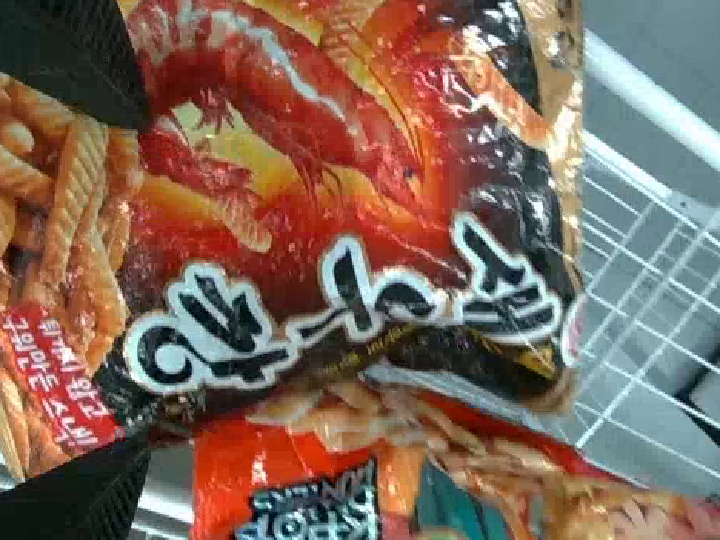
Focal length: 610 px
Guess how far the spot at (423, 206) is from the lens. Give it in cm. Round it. 15 cm
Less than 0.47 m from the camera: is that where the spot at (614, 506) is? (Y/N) Y
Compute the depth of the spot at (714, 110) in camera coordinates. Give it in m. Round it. 1.10 m
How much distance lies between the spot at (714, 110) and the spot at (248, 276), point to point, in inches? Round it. 48 in
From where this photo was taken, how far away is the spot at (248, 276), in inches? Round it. 6 in
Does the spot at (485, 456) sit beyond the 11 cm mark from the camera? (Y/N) Y
